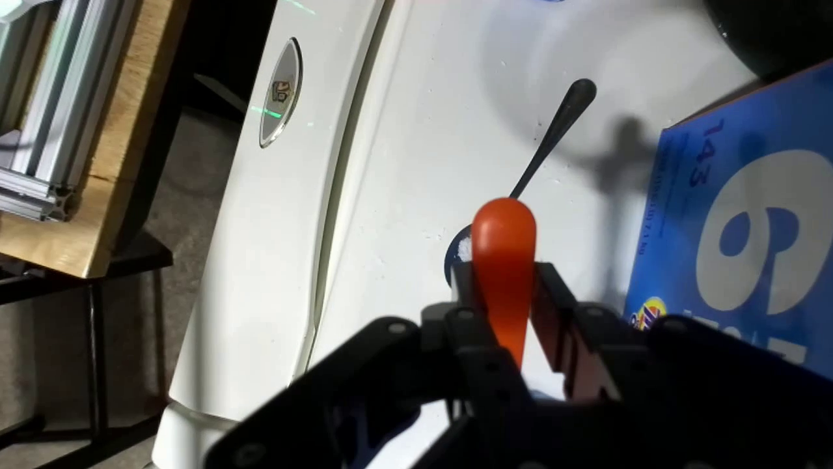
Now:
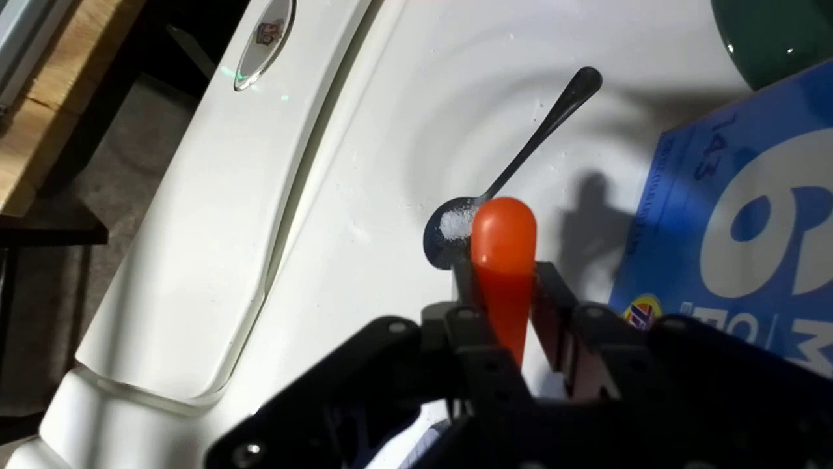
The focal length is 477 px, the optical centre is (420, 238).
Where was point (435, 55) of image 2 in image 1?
[434, 93]
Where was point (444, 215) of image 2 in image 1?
[461, 242]
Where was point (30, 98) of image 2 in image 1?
[91, 175]
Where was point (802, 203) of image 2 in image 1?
[774, 225]
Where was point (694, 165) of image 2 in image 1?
[689, 171]
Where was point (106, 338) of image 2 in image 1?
[191, 377]
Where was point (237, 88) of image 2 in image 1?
[262, 145]
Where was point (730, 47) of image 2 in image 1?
[724, 34]
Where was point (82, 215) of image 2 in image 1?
[146, 242]
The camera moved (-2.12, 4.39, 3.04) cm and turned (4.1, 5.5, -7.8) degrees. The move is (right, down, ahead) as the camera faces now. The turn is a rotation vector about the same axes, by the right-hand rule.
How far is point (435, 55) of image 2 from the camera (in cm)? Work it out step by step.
Match in image 1: (434, 93)
Lens distortion: small
With the camera's turn undone = (434, 93) rotated by (-4.1, -5.5, 7.8) degrees = (405, 130)
Shift in y = 130 - 55 = 75 px
Pixels from centre = 130 - 238 = -108 px
Depth = (focal length * move down - pixels from centre * move ahead) / shift = (477 * 4.39 - (-108) * 3.04) / 75 = (2094.03 - (-328.32)) / 75 = 2422.35 / 75 = 32.3 cm
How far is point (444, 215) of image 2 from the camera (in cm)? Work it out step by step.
Match in image 1: (461, 242)
Lens distortion: small
With the camera's turn undone = (461, 242) rotated by (-4.1, -5.5, 7.8) degrees = (412, 278)
Shift in y = 278 - 215 = 63 px
Pixels from centre = 278 - 238 = 40 px
Depth = (focal length * move down - pixels from centre * move ahead) / shift = (477 * 4.39 - 40 * 3.04) / 63 = (2094.03 - 121.6) / 63 = 1972.43 / 63 = 31.3 cm
